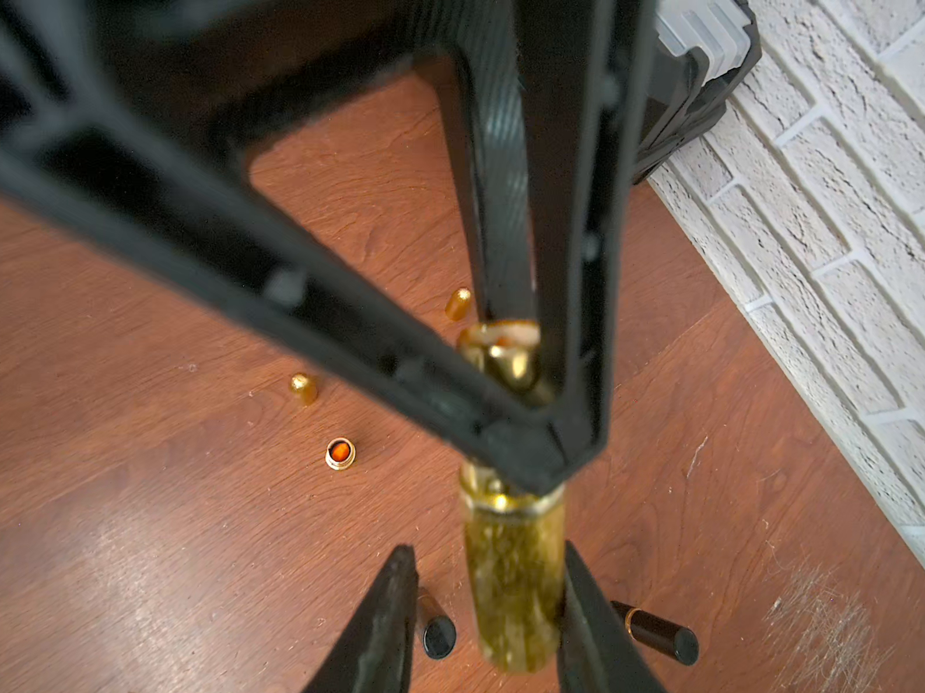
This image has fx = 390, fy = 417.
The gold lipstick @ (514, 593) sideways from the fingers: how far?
right: 0.5cm
